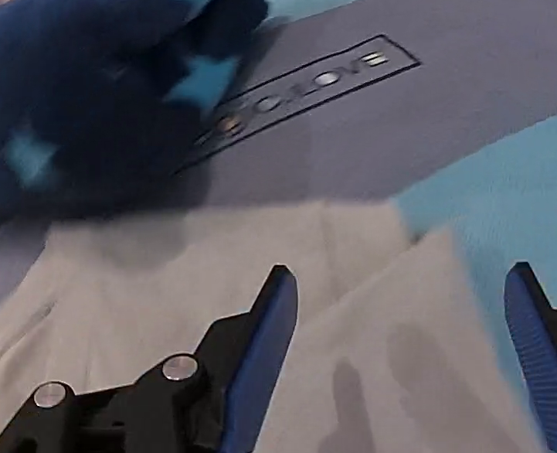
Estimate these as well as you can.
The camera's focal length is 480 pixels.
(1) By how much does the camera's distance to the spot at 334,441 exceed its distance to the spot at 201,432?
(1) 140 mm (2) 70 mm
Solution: (2)
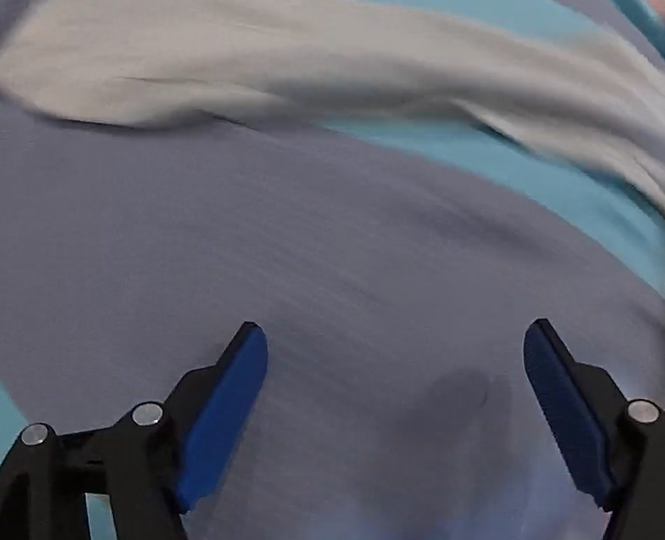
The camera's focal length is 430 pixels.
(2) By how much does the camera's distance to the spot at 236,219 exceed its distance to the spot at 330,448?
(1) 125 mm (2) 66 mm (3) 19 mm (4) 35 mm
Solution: (4)
